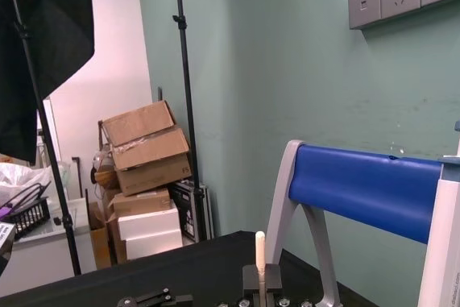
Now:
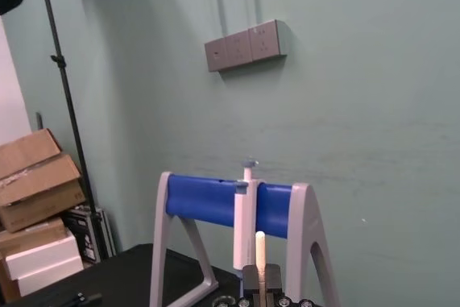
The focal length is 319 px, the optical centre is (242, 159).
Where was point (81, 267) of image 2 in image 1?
[180, 243]
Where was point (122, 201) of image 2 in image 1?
[225, 180]
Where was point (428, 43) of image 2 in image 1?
out of view
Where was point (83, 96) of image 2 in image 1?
[200, 69]
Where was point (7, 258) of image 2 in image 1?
[119, 219]
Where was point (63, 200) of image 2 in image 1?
[171, 172]
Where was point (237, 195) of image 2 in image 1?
[445, 182]
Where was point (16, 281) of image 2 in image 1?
[124, 242]
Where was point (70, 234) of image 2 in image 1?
[174, 207]
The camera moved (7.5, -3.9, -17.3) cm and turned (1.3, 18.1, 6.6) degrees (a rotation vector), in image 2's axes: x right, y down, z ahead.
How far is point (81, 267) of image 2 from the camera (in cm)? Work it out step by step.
Same point in image 1: (180, 243)
Lens distortion: small
Corrected for the turn = (180, 243) rotated by (-1.3, -18.1, -6.6) degrees = (76, 275)
Disparity in y = 275 - 267 = 8 px, too small to triangulate
Depth by eye ≈ 170.1 cm
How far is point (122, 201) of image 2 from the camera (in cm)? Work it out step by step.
Same point in image 1: (225, 180)
Lens distortion: small
Corrected for the turn = (225, 180) rotated by (-1.3, -18.1, -6.6) degrees = (122, 197)
Disparity in y = 197 - 201 = -4 px, too small to triangulate
Depth by eye ≈ 164.4 cm
